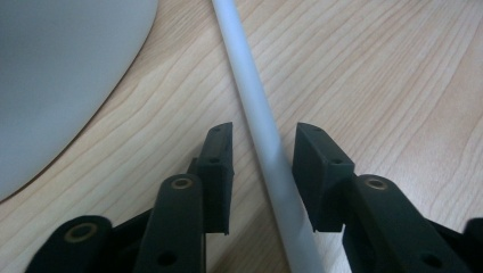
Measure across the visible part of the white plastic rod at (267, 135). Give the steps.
Real span ≈ 1.1 cm
Edges: (253, 140), (277, 133)
Apparent span = √((277 - 253)² + (140 - 133)²) = 25 px
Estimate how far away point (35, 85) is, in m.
0.09
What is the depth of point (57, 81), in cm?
9.6
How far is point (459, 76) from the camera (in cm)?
12.9
